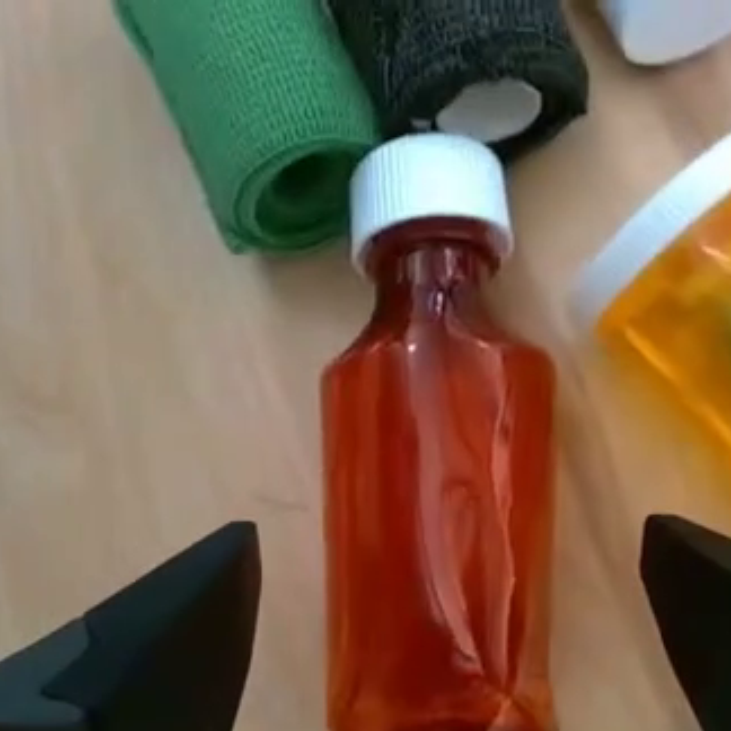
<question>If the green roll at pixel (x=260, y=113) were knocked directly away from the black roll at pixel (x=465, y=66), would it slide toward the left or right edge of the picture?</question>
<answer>Left.</answer>
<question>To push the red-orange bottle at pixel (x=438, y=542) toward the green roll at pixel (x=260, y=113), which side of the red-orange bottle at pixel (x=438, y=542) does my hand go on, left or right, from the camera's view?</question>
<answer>Right.</answer>
